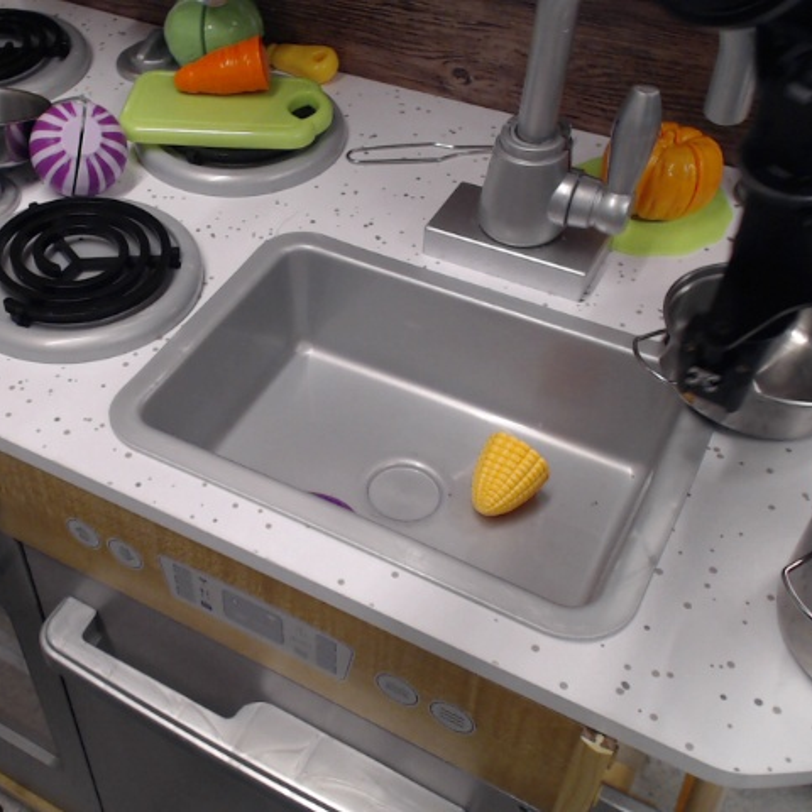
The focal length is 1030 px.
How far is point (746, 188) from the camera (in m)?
0.35
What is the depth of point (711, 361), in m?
0.39
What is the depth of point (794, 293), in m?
0.38
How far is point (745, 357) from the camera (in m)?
0.39
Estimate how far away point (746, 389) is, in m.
0.40
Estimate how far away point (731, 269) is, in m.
0.39
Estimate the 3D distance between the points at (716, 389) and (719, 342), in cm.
5.5
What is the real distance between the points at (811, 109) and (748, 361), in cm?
9.8
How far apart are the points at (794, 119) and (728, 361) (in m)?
0.10
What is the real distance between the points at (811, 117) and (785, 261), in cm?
6.3
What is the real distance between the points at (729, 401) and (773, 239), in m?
0.07
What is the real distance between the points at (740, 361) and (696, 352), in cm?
1.7
